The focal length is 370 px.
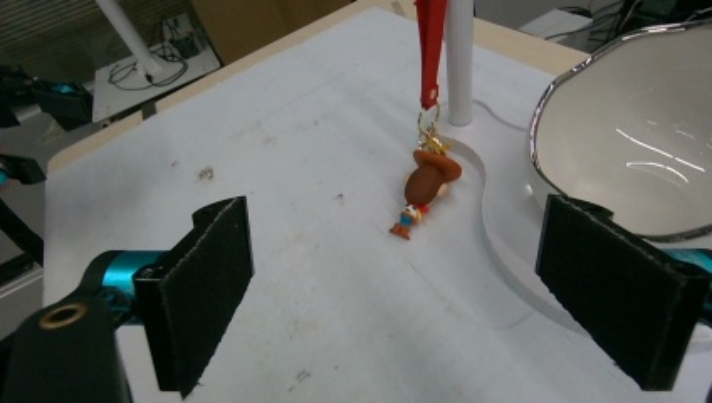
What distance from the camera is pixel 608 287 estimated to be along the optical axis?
0.076m

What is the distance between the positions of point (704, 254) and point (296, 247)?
0.245m

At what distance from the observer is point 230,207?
9.1cm

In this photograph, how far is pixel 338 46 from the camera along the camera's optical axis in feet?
1.632

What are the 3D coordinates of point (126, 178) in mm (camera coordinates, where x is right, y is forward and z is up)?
(-255, 404, 25)

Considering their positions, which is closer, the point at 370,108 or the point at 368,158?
the point at 368,158

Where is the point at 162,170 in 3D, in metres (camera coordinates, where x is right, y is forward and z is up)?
(-0.212, 0.398, 0.033)

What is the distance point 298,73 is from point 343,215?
0.260 meters

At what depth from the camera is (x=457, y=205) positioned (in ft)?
0.917

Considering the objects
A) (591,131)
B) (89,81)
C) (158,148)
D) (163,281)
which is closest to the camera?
(163,281)

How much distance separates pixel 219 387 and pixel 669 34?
32.8 cm

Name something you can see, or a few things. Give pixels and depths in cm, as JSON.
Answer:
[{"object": "red strap", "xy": [432, 46], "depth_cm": 25.8}]

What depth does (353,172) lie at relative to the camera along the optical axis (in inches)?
12.90

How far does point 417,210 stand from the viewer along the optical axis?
27.2 centimetres

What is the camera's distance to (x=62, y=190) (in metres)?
0.417

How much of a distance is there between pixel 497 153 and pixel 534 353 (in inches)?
5.95

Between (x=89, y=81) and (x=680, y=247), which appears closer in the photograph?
(x=680, y=247)

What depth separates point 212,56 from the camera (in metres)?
1.906
